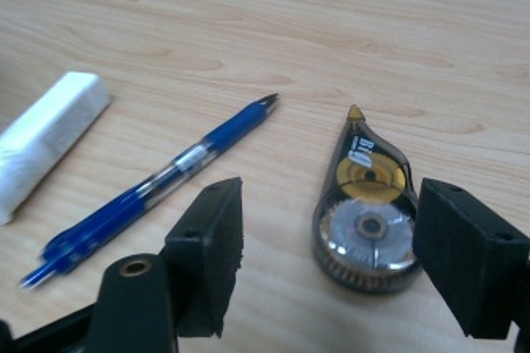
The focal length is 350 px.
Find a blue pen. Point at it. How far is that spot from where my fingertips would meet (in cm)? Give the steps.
Where the fingertips would meet: pixel (322, 209), depth ≈ 11.2 cm
Blue pen: pixel (162, 179), depth ≈ 16.0 cm
Forward = object depth - fingertip depth = 16.0 - 11.2 = 4.8 cm
Right of the fingertips ≈ -7.1 cm
Down from the fingertips ≈ -1.1 cm
Total distance = √(forward² + right² + down²) = √(4.8² + (-7.1)² + (-1.1)²) = 8.6 cm
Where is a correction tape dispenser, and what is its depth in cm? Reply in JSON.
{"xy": [366, 217], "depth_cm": 14.1}
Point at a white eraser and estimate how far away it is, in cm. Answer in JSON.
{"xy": [32, 146], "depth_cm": 15.7}
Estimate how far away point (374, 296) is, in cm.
13.5
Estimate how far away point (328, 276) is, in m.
0.140
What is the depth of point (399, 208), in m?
0.143
